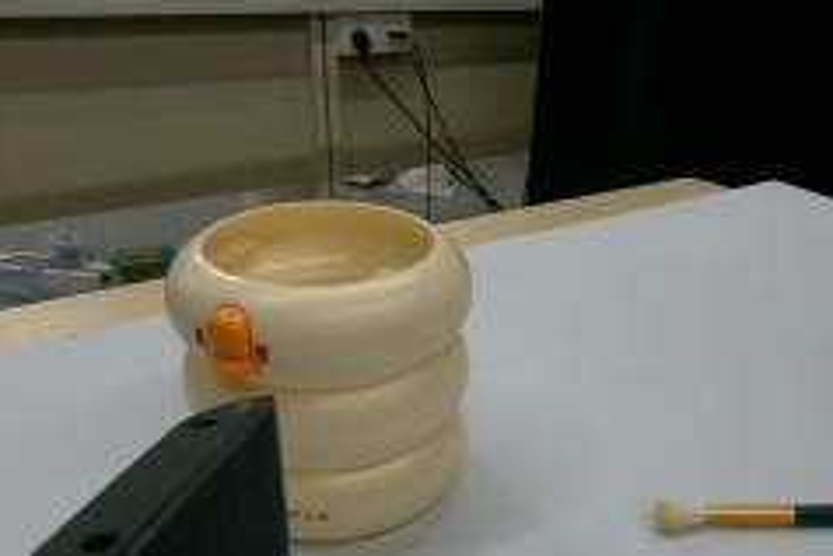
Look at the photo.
Which has the lower depth value, the cream duck-shaped holder or the brush? the cream duck-shaped holder
What's the minimum gripper opening that fits around the cream duck-shaped holder? [cm] Roughly is fine. Don't use digits. nine centimetres
